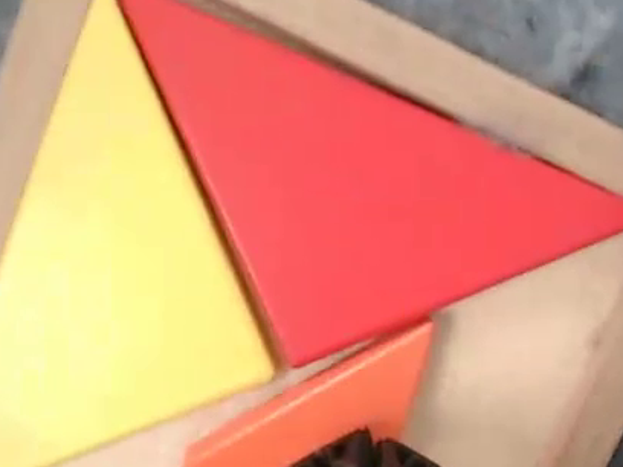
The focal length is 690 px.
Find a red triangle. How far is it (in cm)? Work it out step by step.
Location: (368, 211)
Edge pixels: (276, 340), (387, 92)
Apparent size = sqrt((387 - 276)^2 + (340 - 92)^2) = 272 px
Real size: about 4.7 cm
Distance from the camera = focal length * real size / apparent size = 690 * 4.7 / 272 = 11.9 cm
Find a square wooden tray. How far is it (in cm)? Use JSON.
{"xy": [545, 359], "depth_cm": 13.1}
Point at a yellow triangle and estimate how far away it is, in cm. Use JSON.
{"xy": [118, 325], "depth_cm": 12.1}
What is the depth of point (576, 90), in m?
0.126
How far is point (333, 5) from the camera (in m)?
0.113
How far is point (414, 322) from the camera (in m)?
0.127
